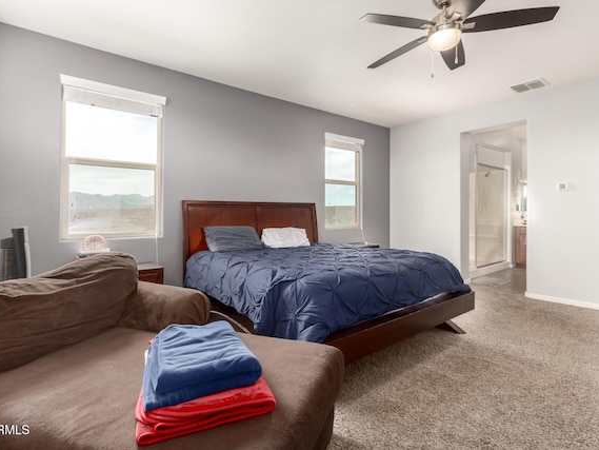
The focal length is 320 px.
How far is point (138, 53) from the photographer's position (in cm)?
325

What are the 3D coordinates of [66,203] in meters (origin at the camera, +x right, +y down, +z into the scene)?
(-2.25, -0.20, 3.07)

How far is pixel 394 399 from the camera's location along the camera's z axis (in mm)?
1952

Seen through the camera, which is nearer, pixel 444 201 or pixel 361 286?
pixel 361 286

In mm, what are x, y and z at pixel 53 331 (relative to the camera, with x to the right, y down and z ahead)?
(-1019, 439, 1308)

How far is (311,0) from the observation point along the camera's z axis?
2460 millimetres

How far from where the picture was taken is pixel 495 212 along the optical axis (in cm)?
656

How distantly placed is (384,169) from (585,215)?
115 inches

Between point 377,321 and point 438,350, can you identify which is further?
point 438,350

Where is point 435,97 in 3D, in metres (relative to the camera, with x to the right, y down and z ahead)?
(1.87, -1.76, 4.51)

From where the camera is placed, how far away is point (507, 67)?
11.9ft

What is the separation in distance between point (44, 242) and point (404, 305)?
10.5ft

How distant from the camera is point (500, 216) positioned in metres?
6.69

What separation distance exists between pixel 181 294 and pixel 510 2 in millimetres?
3106

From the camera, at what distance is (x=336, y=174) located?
5.37 meters

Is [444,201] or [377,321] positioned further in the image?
[444,201]

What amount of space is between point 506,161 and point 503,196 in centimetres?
71

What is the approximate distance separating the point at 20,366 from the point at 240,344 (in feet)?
2.78

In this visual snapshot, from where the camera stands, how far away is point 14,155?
2750 mm

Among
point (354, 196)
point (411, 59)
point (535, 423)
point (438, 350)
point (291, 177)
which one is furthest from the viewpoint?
point (354, 196)

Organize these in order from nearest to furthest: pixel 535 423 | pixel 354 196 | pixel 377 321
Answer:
pixel 535 423 → pixel 377 321 → pixel 354 196

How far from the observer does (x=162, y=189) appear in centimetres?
359

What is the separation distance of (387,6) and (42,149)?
3216 mm
